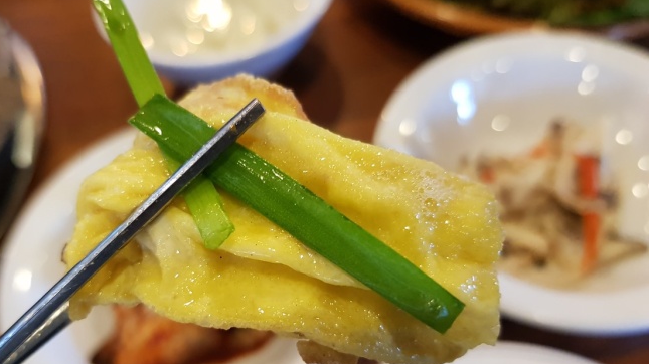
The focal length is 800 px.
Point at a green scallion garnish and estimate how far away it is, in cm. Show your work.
Pixel: (303, 215)
Edge pixels: (143, 107), (454, 318)
Size in the image = sqrt((454 - 143)^2 + (318 - 107)^2) = 376 px
Physical size: about 7.9 cm
Distance = focal length * physical size / size in the image = 800 * 7.9 / 376 = 16.8 cm
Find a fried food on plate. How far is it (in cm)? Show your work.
Pixel: (285, 263)
Edge pixels: (79, 215), (493, 263)
Size in the image = sqrt((493 - 79)^2 + (263 - 215)^2) = 417 px
Physical size: about 8.9 cm
Distance = focal length * physical size / size in the image = 800 * 8.9 / 417 = 17.1 cm
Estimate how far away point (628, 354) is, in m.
0.270
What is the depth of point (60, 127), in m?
0.362
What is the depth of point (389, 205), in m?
0.169
